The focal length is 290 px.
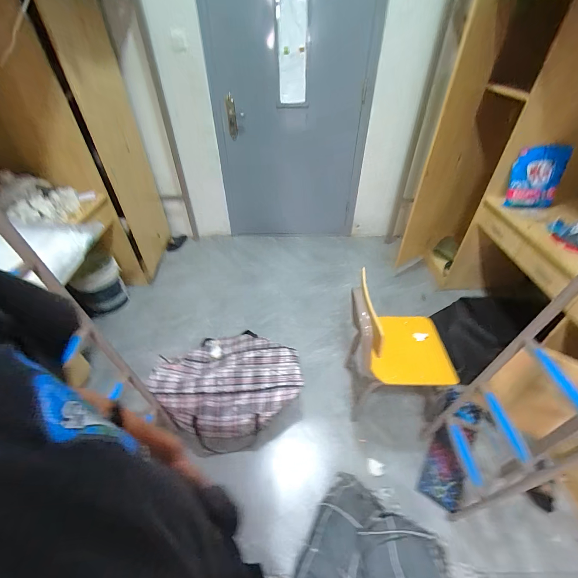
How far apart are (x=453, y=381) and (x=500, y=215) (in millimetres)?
1049

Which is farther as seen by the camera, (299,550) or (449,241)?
(449,241)

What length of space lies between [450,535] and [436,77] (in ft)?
8.18

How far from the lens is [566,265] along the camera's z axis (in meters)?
1.32

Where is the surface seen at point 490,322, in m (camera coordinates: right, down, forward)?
(1.246, 0.204, 1.815)

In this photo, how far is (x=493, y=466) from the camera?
4.176 ft

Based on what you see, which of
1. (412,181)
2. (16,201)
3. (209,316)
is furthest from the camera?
(412,181)

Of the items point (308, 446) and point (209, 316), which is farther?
point (209, 316)

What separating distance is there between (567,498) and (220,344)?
1628 millimetres

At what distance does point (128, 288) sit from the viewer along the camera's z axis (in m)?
2.24

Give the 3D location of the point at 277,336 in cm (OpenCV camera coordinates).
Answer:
(-7.7, 31.3, 193.6)

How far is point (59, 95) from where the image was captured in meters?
1.47

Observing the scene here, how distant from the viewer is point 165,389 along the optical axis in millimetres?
1308

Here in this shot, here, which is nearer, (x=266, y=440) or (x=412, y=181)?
(x=266, y=440)

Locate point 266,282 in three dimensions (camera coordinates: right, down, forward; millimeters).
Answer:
(-182, -55, 2358)

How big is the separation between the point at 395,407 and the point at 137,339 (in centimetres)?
157.8

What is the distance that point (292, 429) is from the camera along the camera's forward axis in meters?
1.48

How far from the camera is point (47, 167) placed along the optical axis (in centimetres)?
160.2

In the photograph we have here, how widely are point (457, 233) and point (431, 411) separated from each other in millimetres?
1638

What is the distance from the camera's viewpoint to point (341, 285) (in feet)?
7.50

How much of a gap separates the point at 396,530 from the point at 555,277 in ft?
4.24

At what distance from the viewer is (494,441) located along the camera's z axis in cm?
127.9

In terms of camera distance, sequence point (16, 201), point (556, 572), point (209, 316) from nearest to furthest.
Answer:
point (556, 572) < point (16, 201) < point (209, 316)
